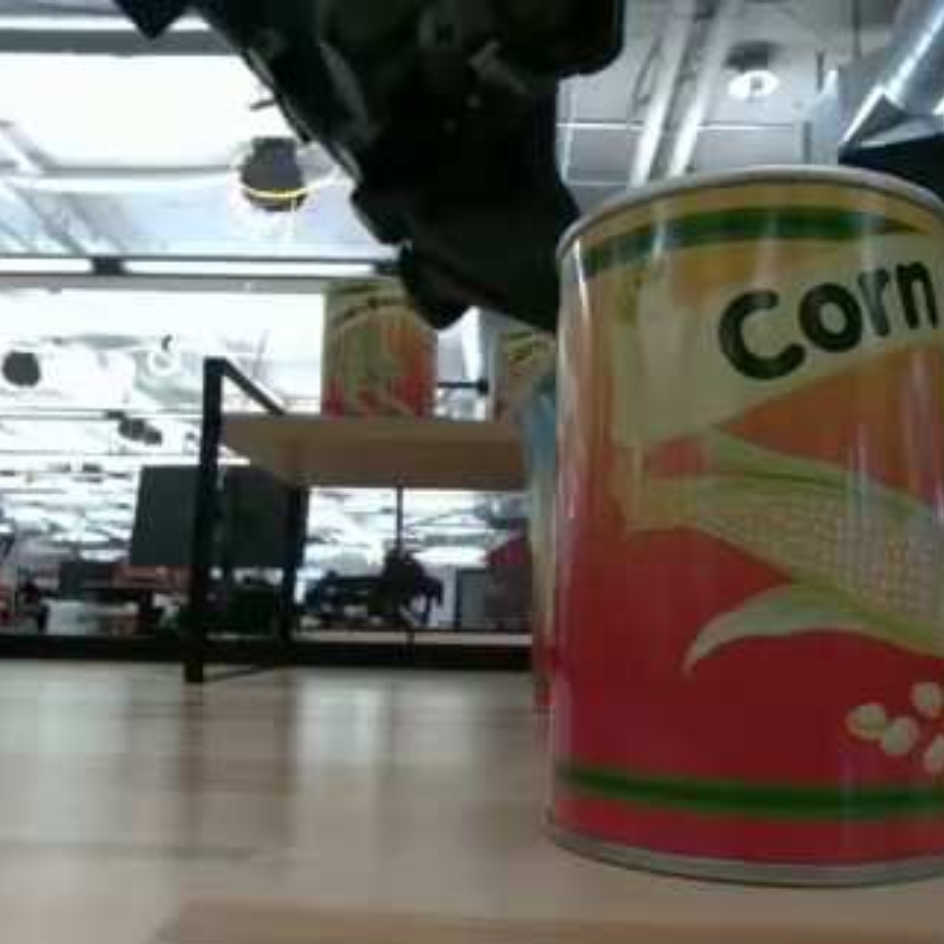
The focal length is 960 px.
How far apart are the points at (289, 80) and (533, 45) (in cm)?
8.1
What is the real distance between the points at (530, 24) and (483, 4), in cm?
2.4
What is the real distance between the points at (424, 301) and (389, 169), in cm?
6.0
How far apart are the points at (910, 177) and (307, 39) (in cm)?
30.7
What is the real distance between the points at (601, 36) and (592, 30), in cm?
0.6
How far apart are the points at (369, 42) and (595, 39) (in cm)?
13.7
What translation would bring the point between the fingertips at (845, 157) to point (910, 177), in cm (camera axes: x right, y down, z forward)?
2.4, 1.4, -1.3
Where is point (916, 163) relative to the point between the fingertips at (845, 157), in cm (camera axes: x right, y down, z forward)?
2.6, 0.8, -1.4
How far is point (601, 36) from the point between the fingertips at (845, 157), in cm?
16.8
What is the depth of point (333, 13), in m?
0.219
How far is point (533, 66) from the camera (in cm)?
32.8
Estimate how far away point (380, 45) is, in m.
0.220
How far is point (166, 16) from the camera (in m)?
0.340
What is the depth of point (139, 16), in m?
0.333
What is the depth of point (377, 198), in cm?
32.0
